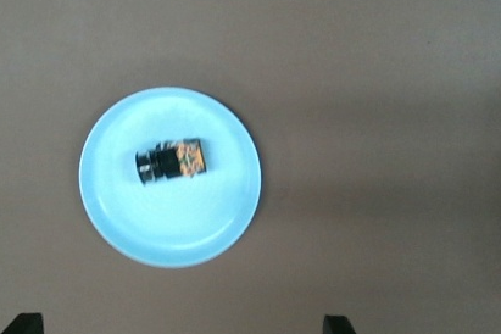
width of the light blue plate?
18.9 cm
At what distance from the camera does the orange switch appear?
46.5 cm
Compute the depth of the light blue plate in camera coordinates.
50.6 cm
